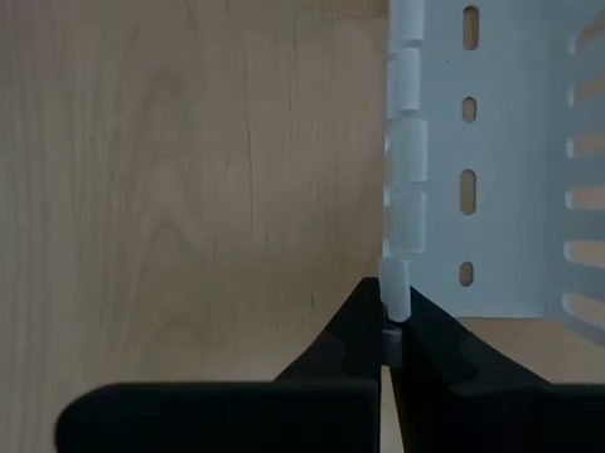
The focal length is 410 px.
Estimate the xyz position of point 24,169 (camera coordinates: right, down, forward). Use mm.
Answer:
(-84, -17, 134)

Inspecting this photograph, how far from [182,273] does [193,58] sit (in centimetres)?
6.4

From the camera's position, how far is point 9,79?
5.21 inches

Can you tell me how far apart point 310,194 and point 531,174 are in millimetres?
68

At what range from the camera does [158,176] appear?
0.128 m

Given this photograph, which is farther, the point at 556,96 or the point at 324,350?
the point at 556,96

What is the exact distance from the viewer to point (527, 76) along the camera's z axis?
11.8cm

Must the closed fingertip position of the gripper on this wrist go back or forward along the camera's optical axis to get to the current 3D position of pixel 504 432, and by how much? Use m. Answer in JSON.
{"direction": "back", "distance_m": 0.068}

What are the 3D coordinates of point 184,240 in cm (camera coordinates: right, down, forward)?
(-3.5, 0.4, 12.8)

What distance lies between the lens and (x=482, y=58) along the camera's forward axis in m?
0.119

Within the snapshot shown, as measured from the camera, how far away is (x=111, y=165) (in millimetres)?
130

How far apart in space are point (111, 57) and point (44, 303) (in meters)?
0.079

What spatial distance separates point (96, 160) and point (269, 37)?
0.209 feet

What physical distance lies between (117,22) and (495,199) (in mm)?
125

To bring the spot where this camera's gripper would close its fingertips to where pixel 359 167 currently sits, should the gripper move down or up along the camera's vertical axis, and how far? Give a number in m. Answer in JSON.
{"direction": "up", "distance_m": 0.037}

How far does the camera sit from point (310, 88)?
12.0cm

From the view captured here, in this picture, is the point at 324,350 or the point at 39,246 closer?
the point at 324,350

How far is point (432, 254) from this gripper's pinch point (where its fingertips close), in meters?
0.025

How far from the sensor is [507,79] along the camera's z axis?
11.8 cm

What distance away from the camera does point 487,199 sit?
0.394ft

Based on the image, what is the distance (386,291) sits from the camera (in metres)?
0.088

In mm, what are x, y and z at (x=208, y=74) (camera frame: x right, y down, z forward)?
(-27, -45, 124)

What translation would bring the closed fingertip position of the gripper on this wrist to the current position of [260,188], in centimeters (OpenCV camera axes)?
(-3.4, -3.1, 1.7)

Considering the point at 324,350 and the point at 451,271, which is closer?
the point at 324,350
